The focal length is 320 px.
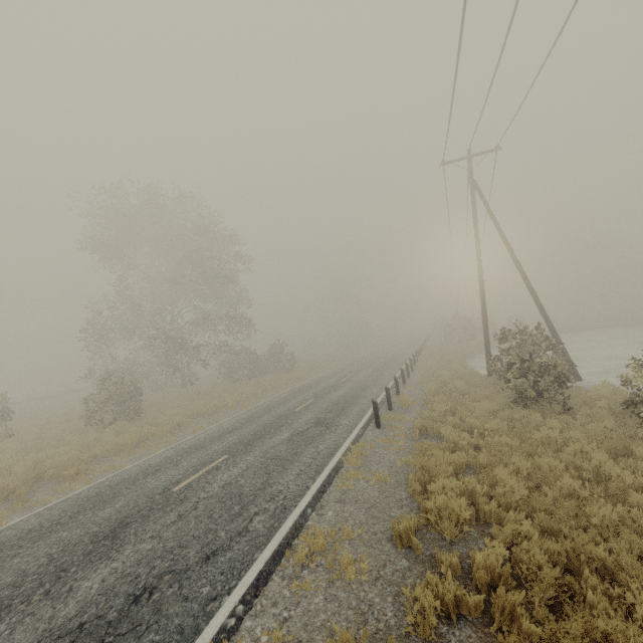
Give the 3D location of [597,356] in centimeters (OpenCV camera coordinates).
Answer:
(1866, 234, 2175)

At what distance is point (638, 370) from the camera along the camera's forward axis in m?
8.64

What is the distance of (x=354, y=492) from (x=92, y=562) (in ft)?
16.8

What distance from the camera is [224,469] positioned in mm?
9156

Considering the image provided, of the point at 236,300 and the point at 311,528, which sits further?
the point at 236,300

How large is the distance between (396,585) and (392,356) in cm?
3021

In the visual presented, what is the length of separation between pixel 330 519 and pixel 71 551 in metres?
4.98

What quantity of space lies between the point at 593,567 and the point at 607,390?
894 centimetres

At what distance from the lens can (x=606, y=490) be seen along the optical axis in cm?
648

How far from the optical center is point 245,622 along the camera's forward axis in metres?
4.33

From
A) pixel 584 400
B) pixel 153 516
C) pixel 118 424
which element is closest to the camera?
pixel 153 516

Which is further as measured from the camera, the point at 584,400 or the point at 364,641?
the point at 584,400

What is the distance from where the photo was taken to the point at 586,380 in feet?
50.8

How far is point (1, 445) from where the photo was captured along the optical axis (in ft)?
53.3

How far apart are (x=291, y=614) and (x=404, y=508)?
297 centimetres

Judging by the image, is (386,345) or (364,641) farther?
(386,345)

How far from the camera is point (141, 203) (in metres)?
27.5

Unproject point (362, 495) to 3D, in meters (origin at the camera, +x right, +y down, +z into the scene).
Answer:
(0.92, 3.92, 7.23)

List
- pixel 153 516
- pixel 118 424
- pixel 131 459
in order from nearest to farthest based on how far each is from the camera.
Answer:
pixel 153 516, pixel 131 459, pixel 118 424

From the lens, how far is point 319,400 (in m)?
16.8
